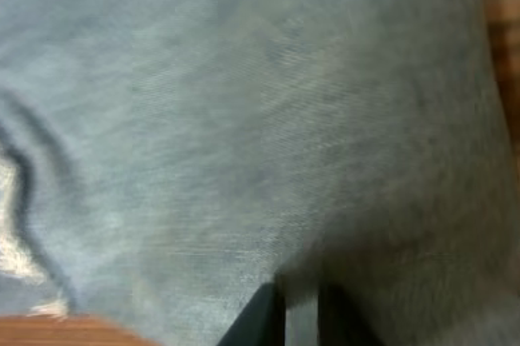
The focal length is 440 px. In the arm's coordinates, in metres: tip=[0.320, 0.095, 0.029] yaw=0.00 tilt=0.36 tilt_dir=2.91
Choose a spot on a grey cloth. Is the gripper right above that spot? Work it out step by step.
Grey cloth: pixel (221, 63)
Going straight down, the gripper lands at: (338, 236)
Gap right in the picture ≈ -0.037 m
Gap up in the picture ≈ 0.046 m
Picture right, in the arm's axes = (cos(yaw), sin(yaw)) = (cos(0.00), sin(0.00)) = (1.000, 0.000)
Picture up, in the arm's axes = (-sin(yaw), cos(yaw)) = (0.000, 1.000)
Move = gap right × picture right + gap up × picture up = -0.037 × (1.000, 0.000) + 0.046 × (0.000, 1.000) = (-0.037, 0.046) m
Goal = tip + move = (0.320, 0.095) + (-0.037, 0.046) = (0.283, 0.141) m
Length of the move = √((-0.037)² + 0.046²) = 0.059 m
Lined up (within 0.02 m)? 0.059 ≥ 0.02, so no
